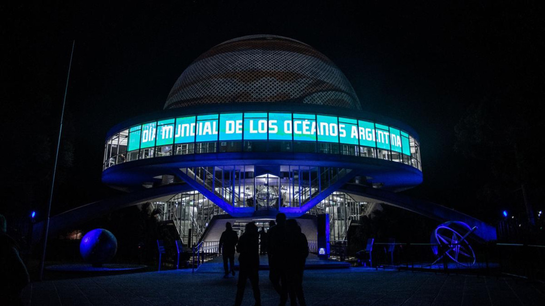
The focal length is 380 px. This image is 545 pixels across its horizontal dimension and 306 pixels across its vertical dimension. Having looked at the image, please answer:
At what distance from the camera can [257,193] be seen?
31.9m

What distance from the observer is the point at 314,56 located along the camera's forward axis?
126 ft

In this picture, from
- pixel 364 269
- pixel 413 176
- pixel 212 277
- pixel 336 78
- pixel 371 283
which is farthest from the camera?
pixel 336 78

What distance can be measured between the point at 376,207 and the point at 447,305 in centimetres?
3217

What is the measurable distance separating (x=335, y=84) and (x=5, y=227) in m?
35.0

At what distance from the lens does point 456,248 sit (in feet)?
58.4

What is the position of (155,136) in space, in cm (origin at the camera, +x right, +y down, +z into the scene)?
(-841, -119, 2730)

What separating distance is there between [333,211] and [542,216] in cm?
1739

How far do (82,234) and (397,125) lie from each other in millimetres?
29183

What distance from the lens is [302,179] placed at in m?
31.8

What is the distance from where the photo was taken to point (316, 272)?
14.5 m

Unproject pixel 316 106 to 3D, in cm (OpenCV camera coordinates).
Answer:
(306, -329, 2673)

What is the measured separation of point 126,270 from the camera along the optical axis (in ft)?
54.3

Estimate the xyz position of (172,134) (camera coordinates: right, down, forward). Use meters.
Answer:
(-7.06, -1.33, 26.77)

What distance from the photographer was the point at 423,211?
34875 mm

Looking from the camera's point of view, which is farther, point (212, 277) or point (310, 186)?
point (310, 186)

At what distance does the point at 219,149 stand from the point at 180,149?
3003 millimetres

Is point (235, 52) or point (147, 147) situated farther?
point (235, 52)

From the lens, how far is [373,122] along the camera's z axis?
27984mm

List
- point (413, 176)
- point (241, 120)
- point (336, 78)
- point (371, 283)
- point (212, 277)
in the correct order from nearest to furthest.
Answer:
1. point (371, 283)
2. point (212, 277)
3. point (241, 120)
4. point (413, 176)
5. point (336, 78)

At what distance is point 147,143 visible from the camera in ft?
90.8

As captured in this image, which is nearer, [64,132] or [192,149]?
[192,149]

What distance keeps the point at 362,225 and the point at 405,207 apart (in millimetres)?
4404
